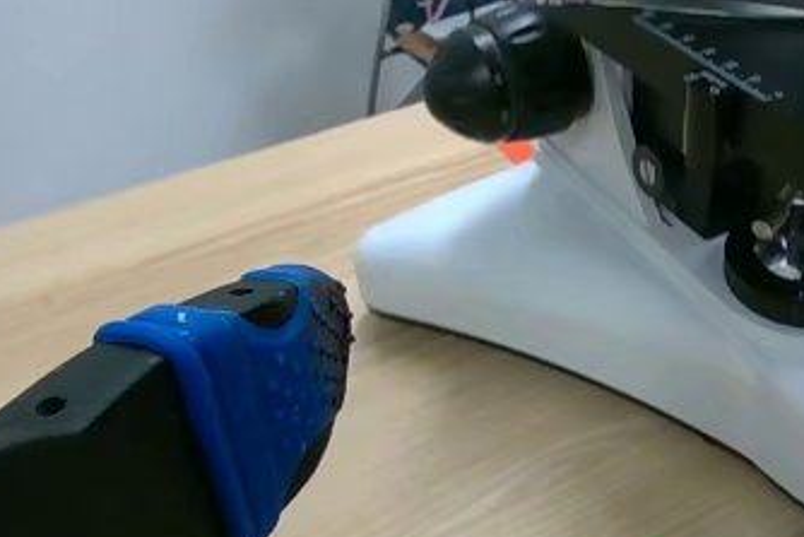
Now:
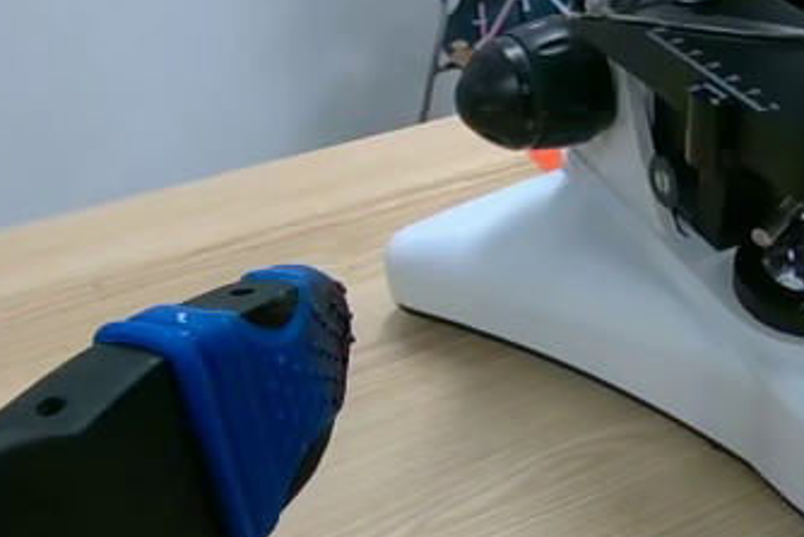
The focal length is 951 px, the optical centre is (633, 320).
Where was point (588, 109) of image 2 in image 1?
[563, 97]
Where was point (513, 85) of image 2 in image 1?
[486, 76]
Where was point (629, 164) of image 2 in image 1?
[608, 154]
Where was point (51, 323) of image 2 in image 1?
[1, 345]
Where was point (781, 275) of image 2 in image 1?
[774, 264]
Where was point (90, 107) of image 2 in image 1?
[20, 106]
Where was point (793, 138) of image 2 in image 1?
[803, 129]
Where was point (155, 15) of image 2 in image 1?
[84, 7]
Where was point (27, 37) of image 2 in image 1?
out of view
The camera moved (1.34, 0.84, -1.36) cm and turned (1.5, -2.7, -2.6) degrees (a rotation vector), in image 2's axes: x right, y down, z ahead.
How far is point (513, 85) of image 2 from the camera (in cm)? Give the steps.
Same point in image 1: (486, 76)
Lens distortion: small
With the camera's turn undone = (486, 76) rotated by (-1.5, 2.7, 2.6) degrees = (543, 98)
Shift in x = 543 - 513 = 30 px
Pixels from centre = 543 - 633 = -90 px
Depth = (focal length * move right - pixels from centre * move ahead) / shift = (951 * 1.34 - (-90) * (-1.36)) / 30 = (1274.34 - 122.4) / 30 = 1151.94 / 30 = 38.4 cm
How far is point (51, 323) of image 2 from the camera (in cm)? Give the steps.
Same point in image 1: (1, 345)
Lens distortion: too large to triangulate
Estimated depth ~ 47.0 cm
